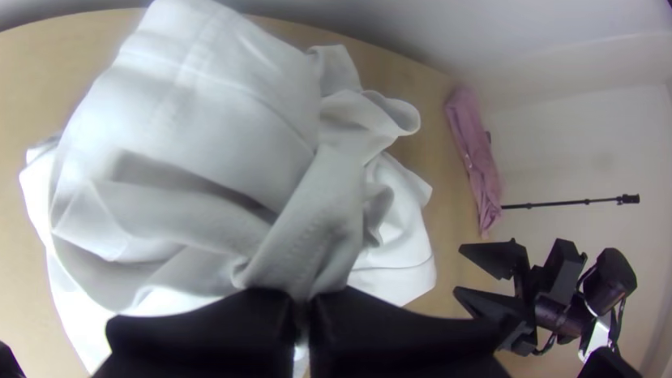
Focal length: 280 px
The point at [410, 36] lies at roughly 22.6 in from the camera.
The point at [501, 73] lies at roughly 34.7 in from the camera.
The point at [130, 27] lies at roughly 6.4 in from the camera.
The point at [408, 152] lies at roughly 15.5 in from the camera.
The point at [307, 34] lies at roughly 11.6 in from the camera.
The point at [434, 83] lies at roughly 19.6 in from the camera.
